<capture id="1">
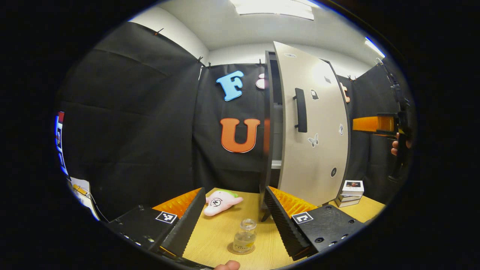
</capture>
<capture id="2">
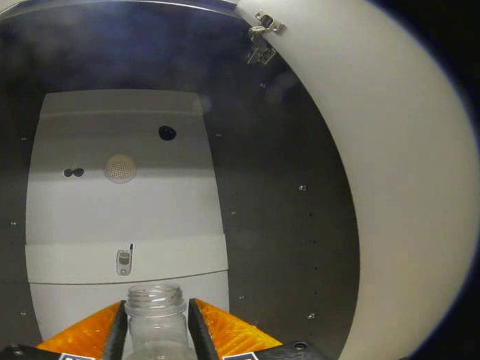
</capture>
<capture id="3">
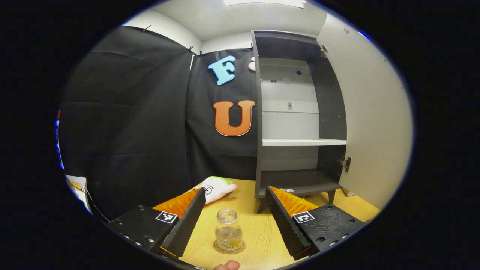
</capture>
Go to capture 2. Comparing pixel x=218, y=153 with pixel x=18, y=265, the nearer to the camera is pixel x=18, y=265.
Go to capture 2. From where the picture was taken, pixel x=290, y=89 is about twenty-three centimetres away.
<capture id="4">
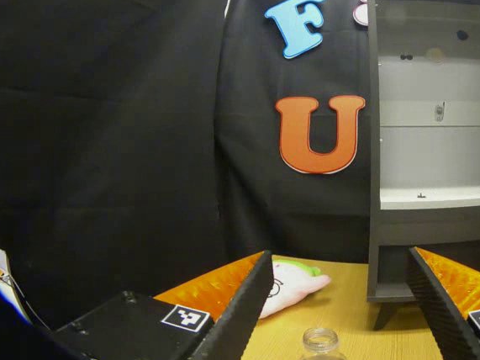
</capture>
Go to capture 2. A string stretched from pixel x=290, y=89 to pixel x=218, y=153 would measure twenty-one centimetres.
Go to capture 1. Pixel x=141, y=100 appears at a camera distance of fifty-eight centimetres.
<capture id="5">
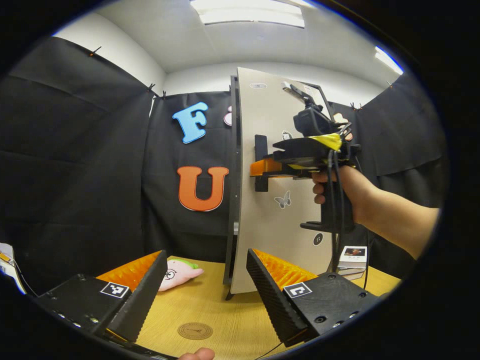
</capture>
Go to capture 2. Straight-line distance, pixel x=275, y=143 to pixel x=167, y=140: twenty-two centimetres.
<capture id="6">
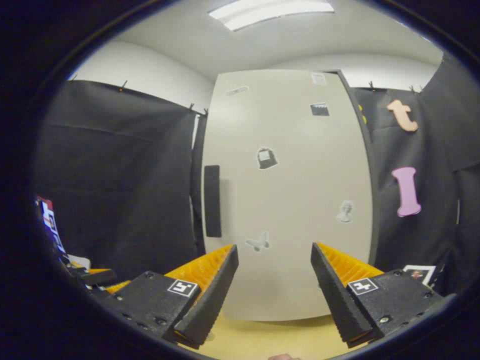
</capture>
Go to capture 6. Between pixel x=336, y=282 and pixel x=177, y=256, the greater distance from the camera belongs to pixel x=177, y=256.
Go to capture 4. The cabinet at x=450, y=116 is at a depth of fifty-one centimetres.
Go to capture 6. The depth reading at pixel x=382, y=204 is fifty-two centimetres.
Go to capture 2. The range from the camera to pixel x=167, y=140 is forty centimetres.
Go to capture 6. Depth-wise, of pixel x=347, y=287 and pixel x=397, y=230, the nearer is pixel x=347, y=287.
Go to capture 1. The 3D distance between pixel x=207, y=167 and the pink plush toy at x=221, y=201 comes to fifty-one centimetres.
